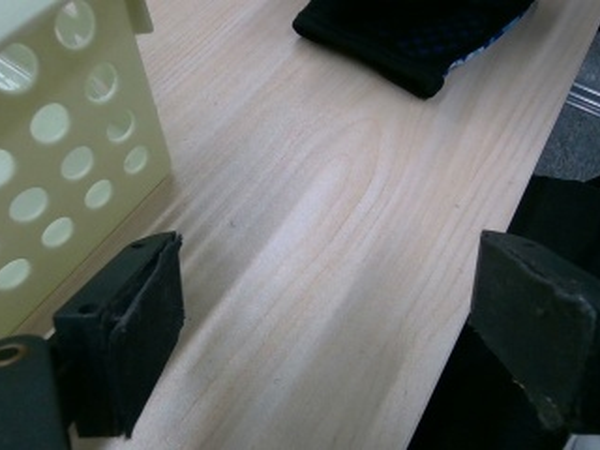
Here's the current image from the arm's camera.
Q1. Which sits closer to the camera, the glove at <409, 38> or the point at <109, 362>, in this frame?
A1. The point at <109, 362>

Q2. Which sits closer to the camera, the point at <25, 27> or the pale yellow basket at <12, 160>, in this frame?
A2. The point at <25, 27>

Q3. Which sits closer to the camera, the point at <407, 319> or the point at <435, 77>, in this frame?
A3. The point at <407, 319>

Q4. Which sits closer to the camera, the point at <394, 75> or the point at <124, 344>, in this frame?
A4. The point at <124, 344>

